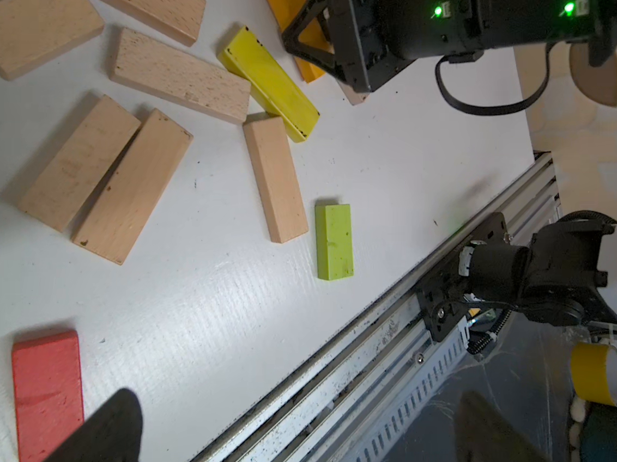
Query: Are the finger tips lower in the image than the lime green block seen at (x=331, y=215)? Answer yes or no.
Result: Yes
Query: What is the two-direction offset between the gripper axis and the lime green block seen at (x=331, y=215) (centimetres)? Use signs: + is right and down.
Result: 2.8, 6.0
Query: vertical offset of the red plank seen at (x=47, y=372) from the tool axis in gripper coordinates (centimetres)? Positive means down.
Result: 7.1
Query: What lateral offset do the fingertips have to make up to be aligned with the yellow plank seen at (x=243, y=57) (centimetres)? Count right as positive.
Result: -3.9
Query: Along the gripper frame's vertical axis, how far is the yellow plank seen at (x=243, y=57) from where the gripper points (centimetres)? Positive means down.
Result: -5.7
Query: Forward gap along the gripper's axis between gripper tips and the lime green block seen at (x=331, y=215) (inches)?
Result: 8.1
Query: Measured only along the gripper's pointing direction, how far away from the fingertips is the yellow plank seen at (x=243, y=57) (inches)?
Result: 8.5
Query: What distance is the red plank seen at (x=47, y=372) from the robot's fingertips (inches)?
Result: 6.4
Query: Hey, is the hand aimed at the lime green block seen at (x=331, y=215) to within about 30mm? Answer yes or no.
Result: No
